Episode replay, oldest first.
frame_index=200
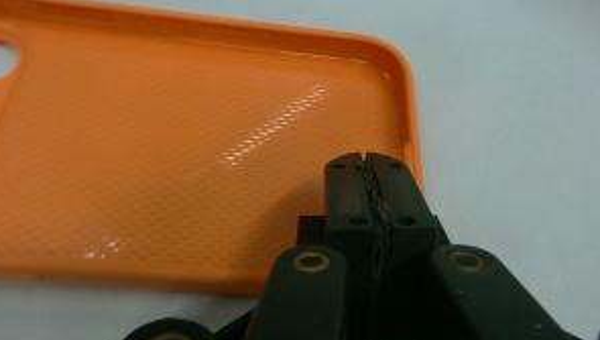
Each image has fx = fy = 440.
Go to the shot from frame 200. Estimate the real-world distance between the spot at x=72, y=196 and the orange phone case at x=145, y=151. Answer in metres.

Around 0.020 metres

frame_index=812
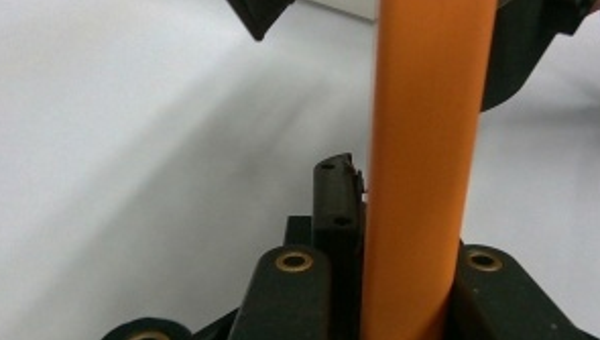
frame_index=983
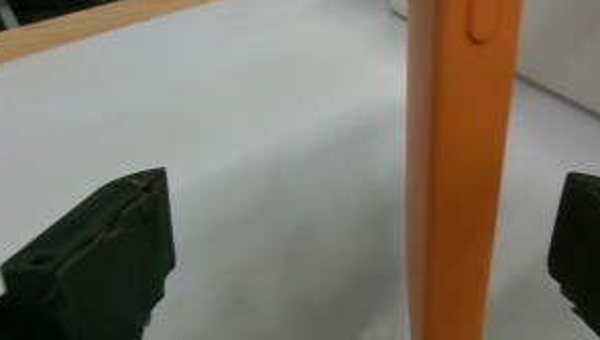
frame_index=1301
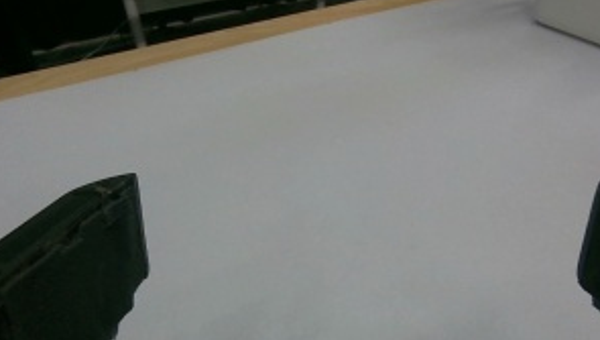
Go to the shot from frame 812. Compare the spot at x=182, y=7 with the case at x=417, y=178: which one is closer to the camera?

The case at x=417, y=178

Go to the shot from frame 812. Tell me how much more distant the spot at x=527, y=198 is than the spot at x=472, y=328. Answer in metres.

Around 0.171 metres

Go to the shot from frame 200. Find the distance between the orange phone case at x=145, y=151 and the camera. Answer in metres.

Around 0.118 metres

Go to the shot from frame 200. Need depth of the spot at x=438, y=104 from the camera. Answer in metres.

Around 0.135 metres

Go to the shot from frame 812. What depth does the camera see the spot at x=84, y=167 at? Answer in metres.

Around 0.222 metres

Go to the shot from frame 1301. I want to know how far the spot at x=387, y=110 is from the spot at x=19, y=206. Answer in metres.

Around 0.242 metres

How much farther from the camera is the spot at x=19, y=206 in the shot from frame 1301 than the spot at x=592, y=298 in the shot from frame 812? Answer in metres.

0.061 metres

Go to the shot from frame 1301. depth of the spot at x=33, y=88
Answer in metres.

Around 0.407 metres

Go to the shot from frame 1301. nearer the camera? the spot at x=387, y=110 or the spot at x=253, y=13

The spot at x=387, y=110

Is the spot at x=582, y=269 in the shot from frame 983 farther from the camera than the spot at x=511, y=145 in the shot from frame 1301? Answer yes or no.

No

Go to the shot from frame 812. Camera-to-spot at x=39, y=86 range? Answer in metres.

Around 0.258 metres

